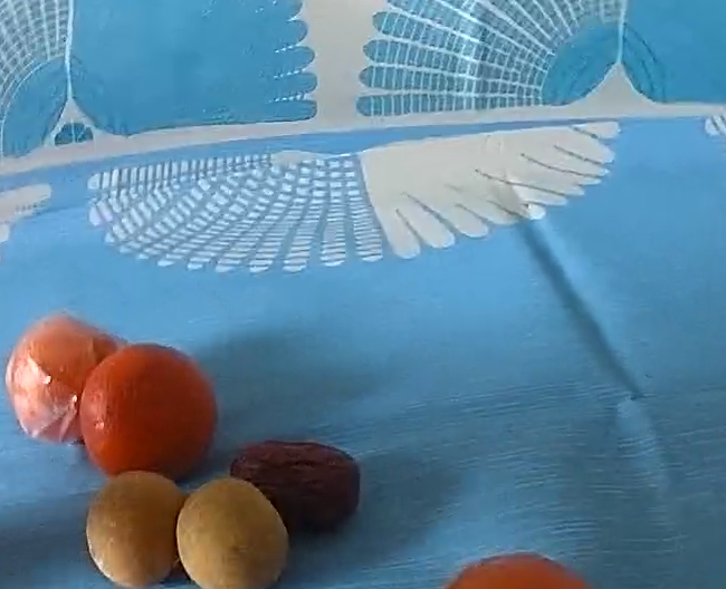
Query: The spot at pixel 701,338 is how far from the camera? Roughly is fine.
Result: I'd say 0.25 m.
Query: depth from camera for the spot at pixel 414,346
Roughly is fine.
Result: It's roughly 0.26 m from the lens.
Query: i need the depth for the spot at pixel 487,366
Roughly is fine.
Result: It's 0.25 m away.
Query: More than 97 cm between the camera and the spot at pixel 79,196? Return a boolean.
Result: False
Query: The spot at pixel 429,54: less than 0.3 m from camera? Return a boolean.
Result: False
